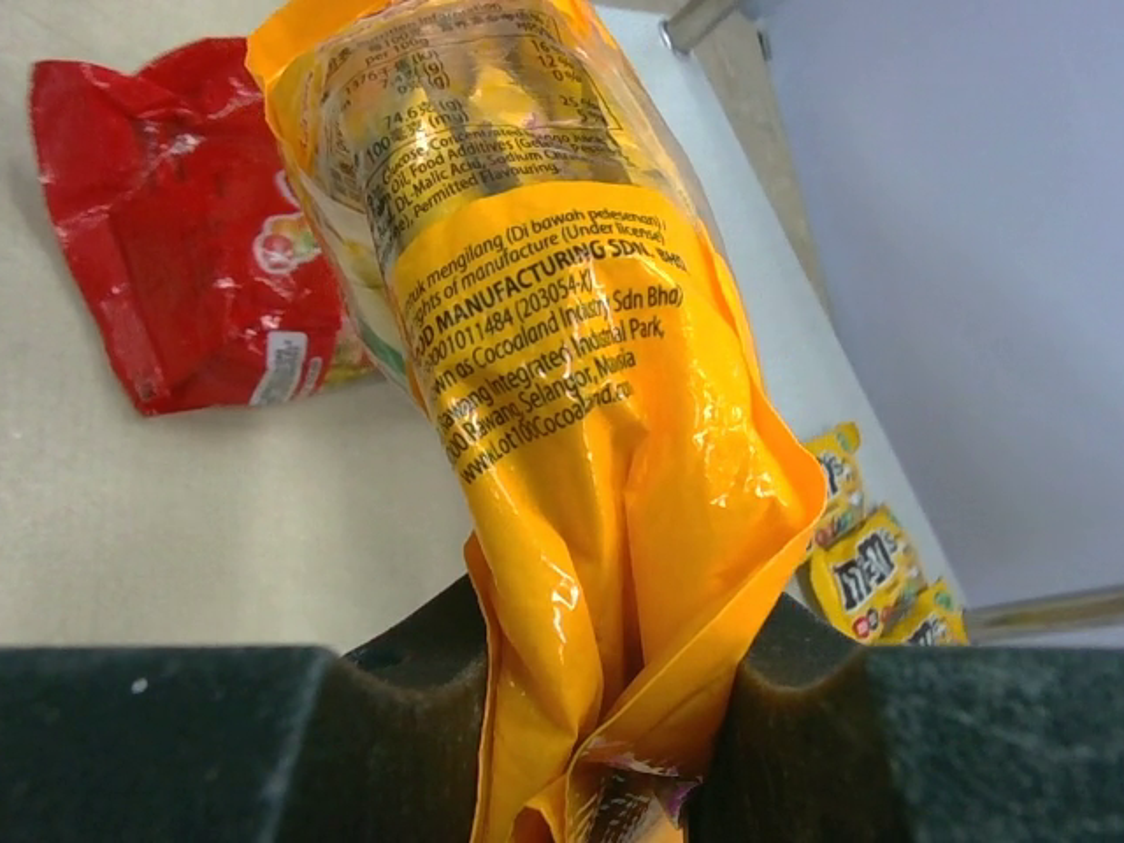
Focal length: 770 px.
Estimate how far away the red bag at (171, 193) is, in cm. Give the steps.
True size ≈ 12.7 cm
Edge pixels: (125, 76), (254, 405)
Size in the image = √((254 - 125)² + (405 - 76)²) = 353 px
Depth = focal length × true size / size in the image = 770 × 12.7 / 353 = 27.7 cm
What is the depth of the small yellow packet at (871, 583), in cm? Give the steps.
True size ≈ 5.3 cm
Edge pixels: (842, 540), (895, 618)
Size in the image = √((895 - 842)² + (618 - 540)²) = 94 px
Depth = focal length × true size / size in the image = 770 × 5.3 / 94 = 43.4 cm
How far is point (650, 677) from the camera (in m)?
0.081
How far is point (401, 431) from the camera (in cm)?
35.7
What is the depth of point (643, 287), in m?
0.088
